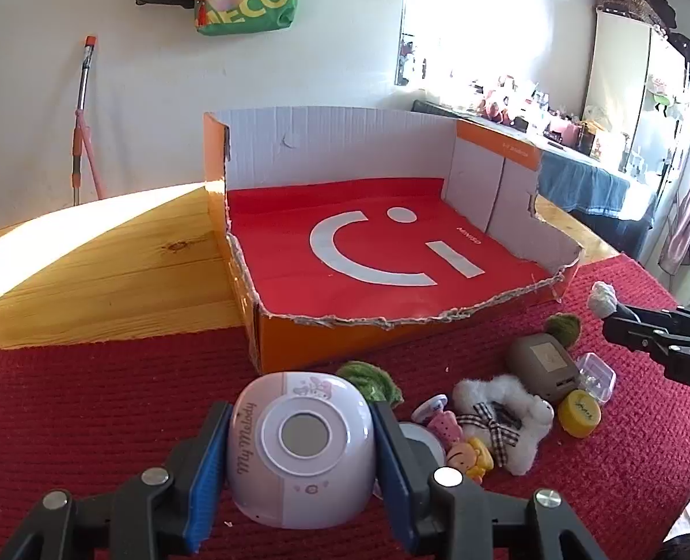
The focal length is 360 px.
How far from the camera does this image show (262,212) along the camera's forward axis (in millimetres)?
398

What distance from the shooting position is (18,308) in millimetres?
236

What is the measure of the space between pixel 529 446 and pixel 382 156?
1.209 ft

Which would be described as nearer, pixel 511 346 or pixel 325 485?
pixel 325 485

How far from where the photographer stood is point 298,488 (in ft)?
0.271

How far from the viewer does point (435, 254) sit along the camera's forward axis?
364 millimetres

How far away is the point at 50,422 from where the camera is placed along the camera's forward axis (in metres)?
0.146

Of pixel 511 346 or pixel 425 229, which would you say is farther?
pixel 425 229

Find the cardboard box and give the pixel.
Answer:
(237, 152)

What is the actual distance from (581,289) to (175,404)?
1.405 ft

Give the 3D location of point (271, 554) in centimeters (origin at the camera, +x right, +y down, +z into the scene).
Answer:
(-2.8, 11.7, 11.6)

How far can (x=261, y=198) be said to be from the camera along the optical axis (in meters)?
0.394

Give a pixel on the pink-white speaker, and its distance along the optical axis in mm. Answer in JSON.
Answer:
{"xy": [300, 440], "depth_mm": 89}

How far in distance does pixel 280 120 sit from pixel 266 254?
157mm

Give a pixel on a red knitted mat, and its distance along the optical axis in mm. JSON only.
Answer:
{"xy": [70, 411], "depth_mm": 156}

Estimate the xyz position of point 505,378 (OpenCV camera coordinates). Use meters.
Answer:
(0.106, 0.061, 0.207)

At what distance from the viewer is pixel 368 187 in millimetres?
449

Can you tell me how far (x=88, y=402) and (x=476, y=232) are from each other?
0.432 m

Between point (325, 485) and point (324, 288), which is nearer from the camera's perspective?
point (325, 485)

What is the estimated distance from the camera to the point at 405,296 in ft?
0.981
